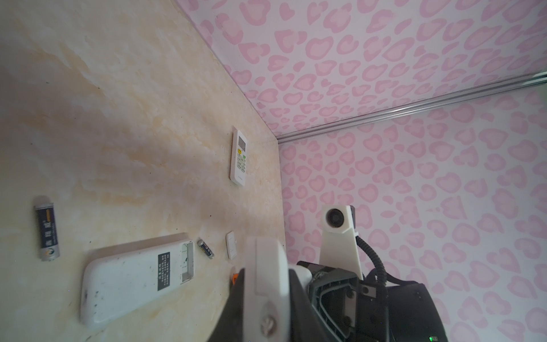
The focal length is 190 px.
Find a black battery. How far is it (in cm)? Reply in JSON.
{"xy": [47, 231], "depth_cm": 15.2}
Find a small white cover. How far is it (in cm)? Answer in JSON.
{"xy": [231, 245], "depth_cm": 40.3}
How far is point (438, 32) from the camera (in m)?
0.502
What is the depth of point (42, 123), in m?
0.164
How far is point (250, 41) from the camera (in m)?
0.479
